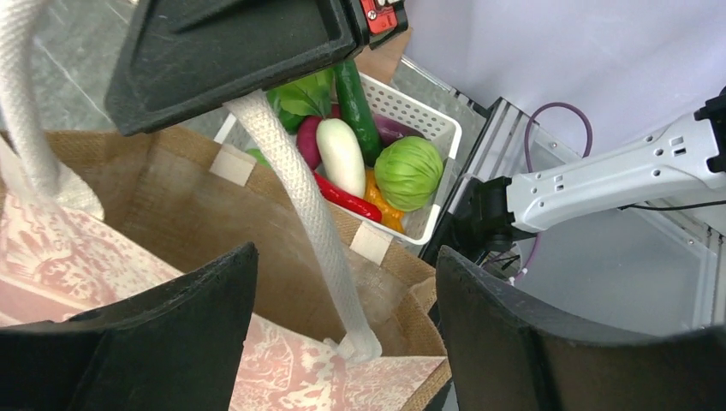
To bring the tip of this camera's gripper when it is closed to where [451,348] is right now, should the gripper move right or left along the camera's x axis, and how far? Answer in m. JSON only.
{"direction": "right", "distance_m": 0.035}

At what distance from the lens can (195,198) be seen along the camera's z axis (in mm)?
382

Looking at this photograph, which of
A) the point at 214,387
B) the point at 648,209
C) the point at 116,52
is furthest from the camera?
the point at 648,209

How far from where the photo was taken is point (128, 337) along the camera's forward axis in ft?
0.217

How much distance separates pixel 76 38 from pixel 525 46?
0.695 meters

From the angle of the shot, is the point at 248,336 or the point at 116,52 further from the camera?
the point at 116,52

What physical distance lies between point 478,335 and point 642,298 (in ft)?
2.451

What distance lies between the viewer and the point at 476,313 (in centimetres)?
9.5

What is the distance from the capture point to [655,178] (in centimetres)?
32.9

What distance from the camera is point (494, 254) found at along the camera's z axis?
0.586 metres

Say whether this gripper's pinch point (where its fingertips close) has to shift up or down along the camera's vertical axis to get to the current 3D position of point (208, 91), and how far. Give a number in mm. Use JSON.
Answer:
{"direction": "up", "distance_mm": 55}

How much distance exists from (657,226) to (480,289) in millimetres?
838

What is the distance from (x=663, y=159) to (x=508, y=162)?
350 mm

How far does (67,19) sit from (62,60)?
0.071 m

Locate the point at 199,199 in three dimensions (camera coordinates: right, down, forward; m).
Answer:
(-0.169, -0.009, 0.383)

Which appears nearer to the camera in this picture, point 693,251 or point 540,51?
point 540,51

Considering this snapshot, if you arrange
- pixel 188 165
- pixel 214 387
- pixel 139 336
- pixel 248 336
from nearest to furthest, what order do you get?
1. pixel 139 336
2. pixel 214 387
3. pixel 248 336
4. pixel 188 165

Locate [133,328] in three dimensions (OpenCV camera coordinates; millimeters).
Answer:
(-42, 22, 68)

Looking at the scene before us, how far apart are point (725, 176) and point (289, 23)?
1.197 feet

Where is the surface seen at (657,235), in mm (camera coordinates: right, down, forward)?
(581, 53, 717)

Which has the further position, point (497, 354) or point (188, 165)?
point (188, 165)

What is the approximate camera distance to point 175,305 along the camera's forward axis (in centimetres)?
8.4

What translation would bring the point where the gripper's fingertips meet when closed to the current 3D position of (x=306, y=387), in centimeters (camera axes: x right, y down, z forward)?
(-2.9, 9.7, 8.4)

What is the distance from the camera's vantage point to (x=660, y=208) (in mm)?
694

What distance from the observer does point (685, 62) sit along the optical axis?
540 millimetres

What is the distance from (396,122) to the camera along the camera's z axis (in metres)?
0.585

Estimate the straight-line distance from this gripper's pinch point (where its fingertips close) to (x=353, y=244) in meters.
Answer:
0.244
